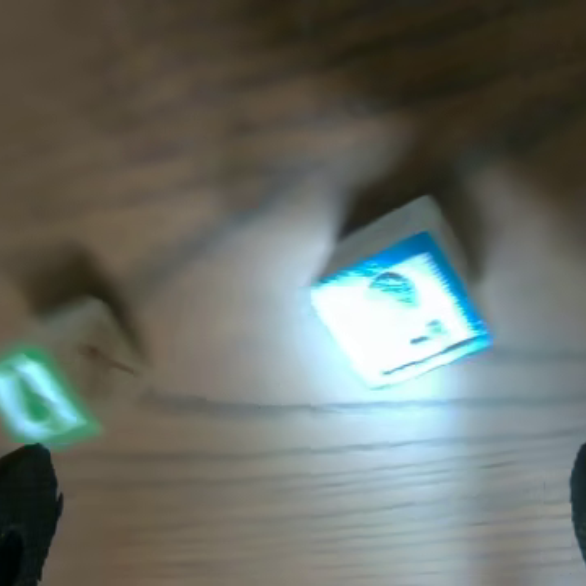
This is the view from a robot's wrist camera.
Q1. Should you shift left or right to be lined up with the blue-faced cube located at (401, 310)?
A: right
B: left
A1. A: right

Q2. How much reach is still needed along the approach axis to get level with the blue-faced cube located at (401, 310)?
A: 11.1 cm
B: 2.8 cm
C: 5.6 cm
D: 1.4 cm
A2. B: 2.8 cm

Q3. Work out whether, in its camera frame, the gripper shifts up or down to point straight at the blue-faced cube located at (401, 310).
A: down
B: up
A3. B: up

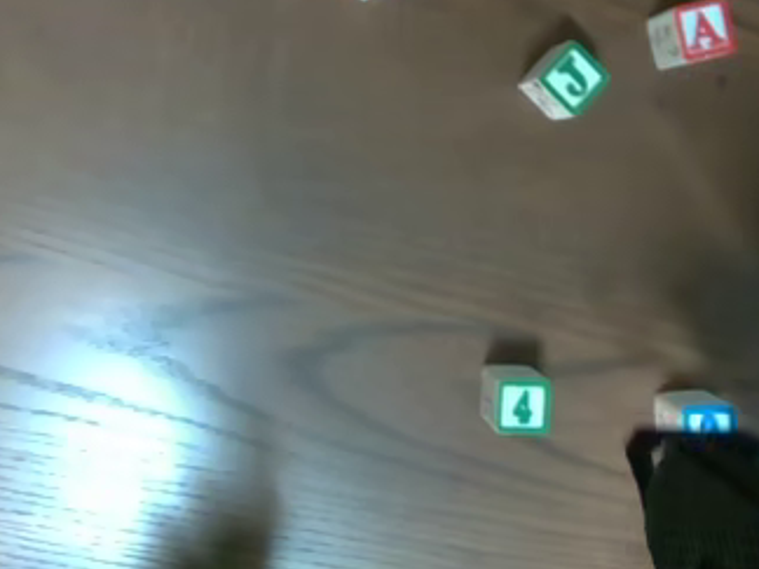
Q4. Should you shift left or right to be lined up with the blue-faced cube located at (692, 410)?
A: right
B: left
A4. A: right

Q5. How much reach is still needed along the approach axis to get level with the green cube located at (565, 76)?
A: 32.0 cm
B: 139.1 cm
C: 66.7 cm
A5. A: 32.0 cm

